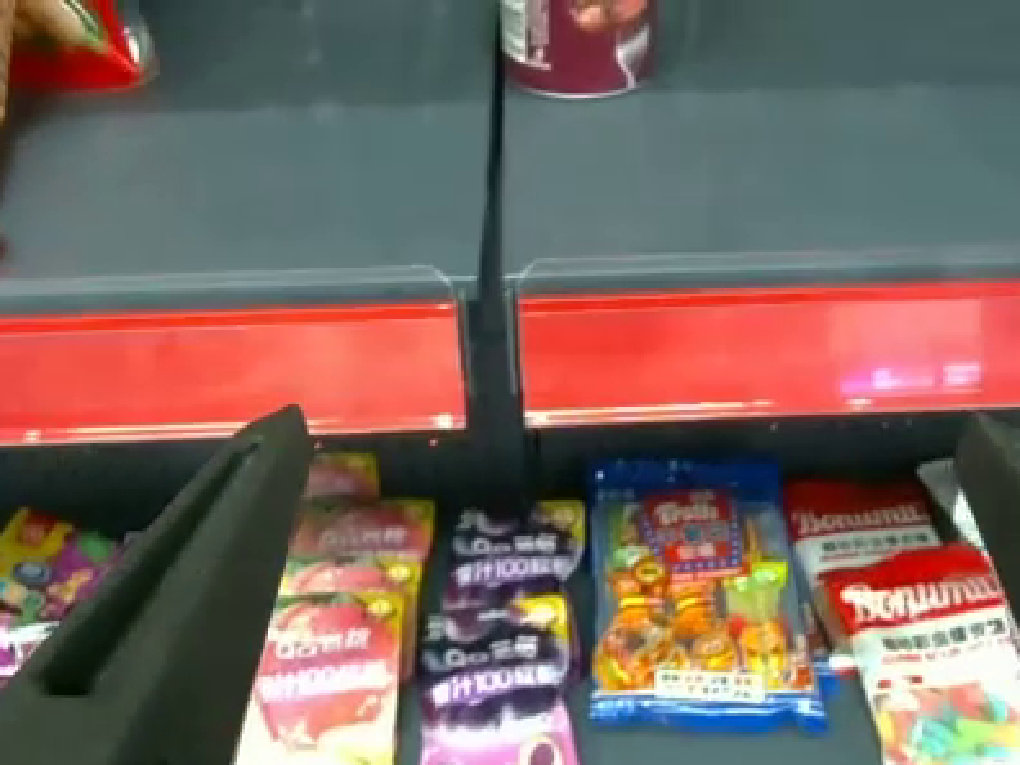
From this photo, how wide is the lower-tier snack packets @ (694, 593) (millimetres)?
155

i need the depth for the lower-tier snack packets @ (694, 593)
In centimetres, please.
63.2

